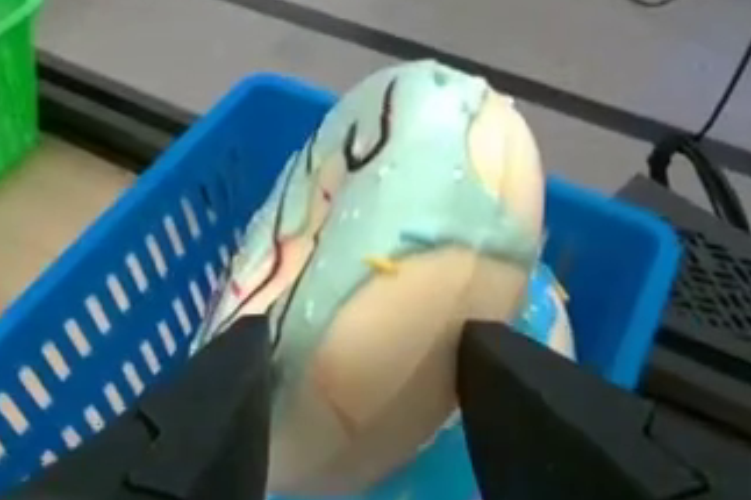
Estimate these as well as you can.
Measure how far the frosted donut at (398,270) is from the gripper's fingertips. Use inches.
about 0.7in
